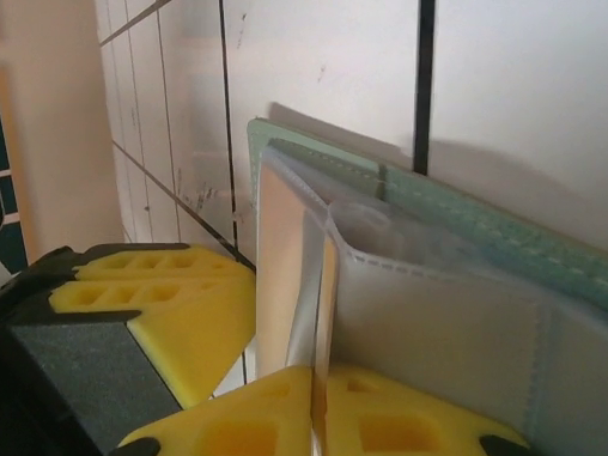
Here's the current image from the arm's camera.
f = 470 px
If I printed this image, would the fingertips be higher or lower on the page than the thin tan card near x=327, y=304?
lower
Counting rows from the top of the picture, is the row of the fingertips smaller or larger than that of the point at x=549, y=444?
smaller
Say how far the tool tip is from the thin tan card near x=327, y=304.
23 mm
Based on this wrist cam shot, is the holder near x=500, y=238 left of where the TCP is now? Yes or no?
no
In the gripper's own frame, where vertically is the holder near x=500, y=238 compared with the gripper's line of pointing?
up: 40 mm
